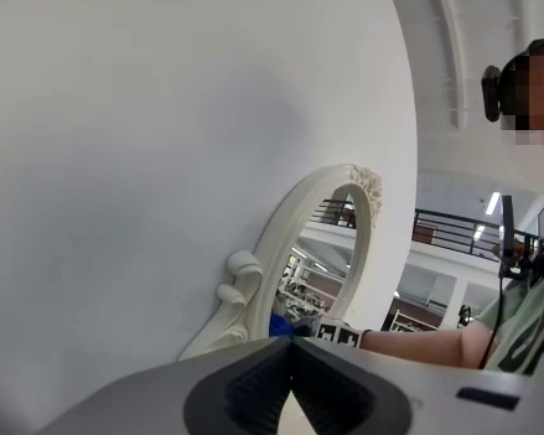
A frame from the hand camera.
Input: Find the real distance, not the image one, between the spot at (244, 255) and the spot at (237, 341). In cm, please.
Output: Just about 16.7cm.
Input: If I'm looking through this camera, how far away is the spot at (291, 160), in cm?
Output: The camera is 39.7cm from the spot at (291, 160).
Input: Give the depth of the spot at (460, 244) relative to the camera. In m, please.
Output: Around 2.758m.
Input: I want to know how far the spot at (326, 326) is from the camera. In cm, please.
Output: Close to 31.3cm.
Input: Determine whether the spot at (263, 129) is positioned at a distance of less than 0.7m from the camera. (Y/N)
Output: Y
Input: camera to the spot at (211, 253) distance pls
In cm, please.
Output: The camera is 30.7cm from the spot at (211, 253).
